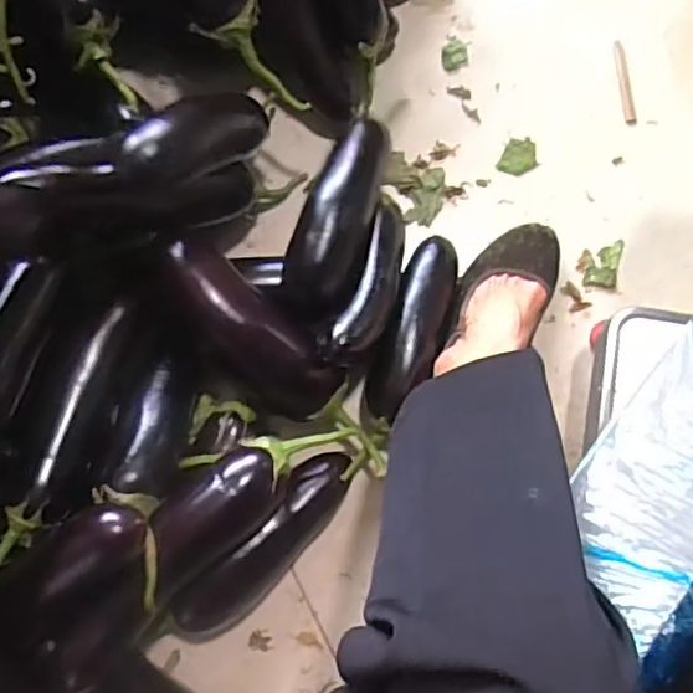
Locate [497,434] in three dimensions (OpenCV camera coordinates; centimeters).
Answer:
(8.9, 5.1, 41.1)

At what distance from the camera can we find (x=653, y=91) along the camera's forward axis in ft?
2.356

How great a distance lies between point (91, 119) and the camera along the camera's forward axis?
0.688 metres

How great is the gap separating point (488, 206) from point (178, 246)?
31.6 centimetres

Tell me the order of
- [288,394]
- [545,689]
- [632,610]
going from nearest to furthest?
[545,689] < [632,610] < [288,394]

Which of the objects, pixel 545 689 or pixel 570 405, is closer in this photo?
pixel 545 689

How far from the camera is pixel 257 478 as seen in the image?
60.1 centimetres

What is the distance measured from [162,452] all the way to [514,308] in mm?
337

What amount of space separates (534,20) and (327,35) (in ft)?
0.749

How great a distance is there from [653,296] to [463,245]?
0.632 ft

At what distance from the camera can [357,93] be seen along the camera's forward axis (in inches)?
27.23

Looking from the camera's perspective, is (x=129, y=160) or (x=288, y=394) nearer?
(x=129, y=160)

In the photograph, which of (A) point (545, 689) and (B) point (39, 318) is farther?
(B) point (39, 318)

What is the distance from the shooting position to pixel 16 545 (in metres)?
0.569

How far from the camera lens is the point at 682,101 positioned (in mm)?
719

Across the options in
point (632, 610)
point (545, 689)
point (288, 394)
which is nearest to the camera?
point (545, 689)

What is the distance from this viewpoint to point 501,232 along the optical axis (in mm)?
707

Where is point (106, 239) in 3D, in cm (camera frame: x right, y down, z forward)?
(-21.9, -9.8, 63.5)

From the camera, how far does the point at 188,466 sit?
623 millimetres

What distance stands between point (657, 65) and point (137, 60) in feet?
1.768

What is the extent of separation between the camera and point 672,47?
72.6 cm

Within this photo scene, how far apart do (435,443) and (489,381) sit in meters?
0.074

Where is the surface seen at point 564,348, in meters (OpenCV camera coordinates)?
(0.220, 0.002, 0.704)
